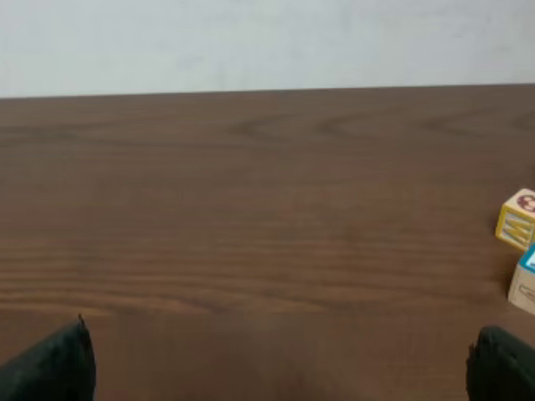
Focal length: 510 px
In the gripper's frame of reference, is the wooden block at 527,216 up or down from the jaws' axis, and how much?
down 10.7 centimeters
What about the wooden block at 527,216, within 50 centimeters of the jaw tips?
yes
